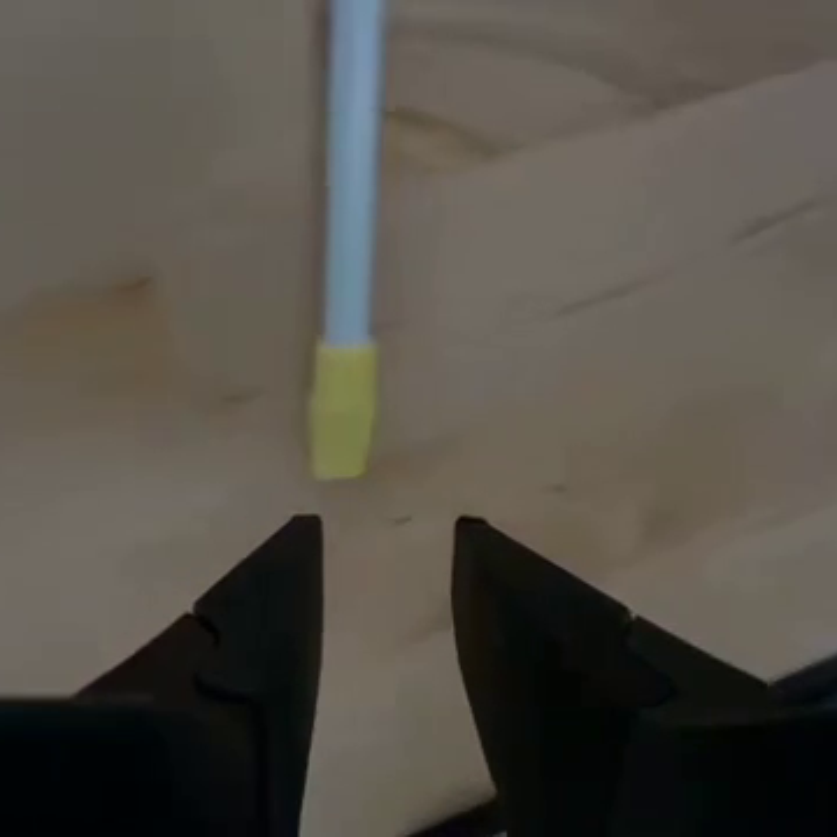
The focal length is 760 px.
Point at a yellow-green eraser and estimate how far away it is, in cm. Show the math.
Pixel: (345, 387)
Edge pixels: (310, 412), (375, 412)
Span in the image = 375 − 310 = 65 px
Physical span ≈ 1.2 cm
Distance from the camera = focal length × physical span / span in the image = 760 × 1.2 / 65 = 14.0 cm
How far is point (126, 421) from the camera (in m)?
0.130
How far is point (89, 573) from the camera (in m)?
0.139
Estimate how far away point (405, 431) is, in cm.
14.5
